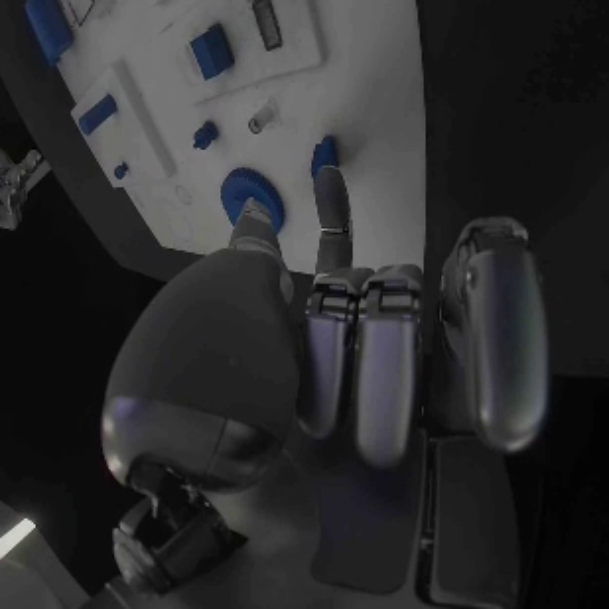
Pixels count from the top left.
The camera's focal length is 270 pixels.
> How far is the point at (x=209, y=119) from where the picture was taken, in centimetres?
17.9 cm
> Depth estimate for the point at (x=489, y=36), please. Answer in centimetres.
8.3 cm
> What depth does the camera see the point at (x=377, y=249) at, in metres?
0.208 m
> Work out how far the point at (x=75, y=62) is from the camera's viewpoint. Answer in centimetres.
17.2 cm
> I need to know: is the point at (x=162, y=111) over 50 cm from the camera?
no
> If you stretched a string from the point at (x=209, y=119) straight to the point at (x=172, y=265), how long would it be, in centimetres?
30.7 cm
